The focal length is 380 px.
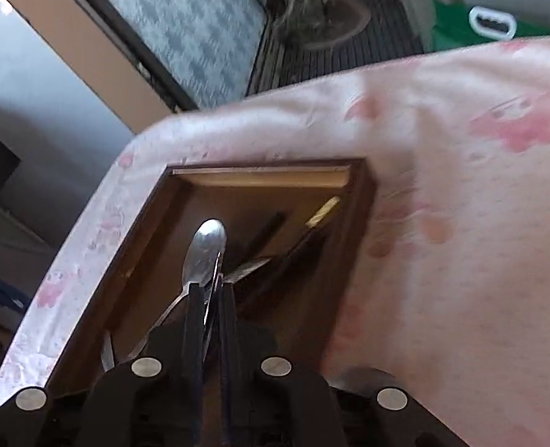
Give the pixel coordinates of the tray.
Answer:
(357,211)

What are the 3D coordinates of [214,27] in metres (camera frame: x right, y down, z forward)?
(-0.184, -0.648, 1.114)

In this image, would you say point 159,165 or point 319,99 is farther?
point 159,165

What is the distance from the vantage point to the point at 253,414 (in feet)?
0.229

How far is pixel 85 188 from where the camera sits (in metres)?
0.882

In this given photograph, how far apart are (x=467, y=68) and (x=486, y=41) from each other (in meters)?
0.469

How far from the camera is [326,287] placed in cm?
18.5

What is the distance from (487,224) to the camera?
0.610 ft

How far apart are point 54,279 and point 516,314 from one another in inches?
15.98

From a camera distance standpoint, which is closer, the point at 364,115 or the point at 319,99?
the point at 364,115

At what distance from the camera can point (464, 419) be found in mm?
139

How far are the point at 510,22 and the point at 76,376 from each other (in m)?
0.811

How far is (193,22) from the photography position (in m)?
1.006

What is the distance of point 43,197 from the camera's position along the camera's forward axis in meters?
0.952

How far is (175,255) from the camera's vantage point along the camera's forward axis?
27.5 centimetres

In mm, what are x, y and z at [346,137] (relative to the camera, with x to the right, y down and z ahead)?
(54, -62, 269)

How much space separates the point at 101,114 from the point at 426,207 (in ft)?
2.098

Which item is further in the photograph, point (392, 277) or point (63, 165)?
point (63, 165)
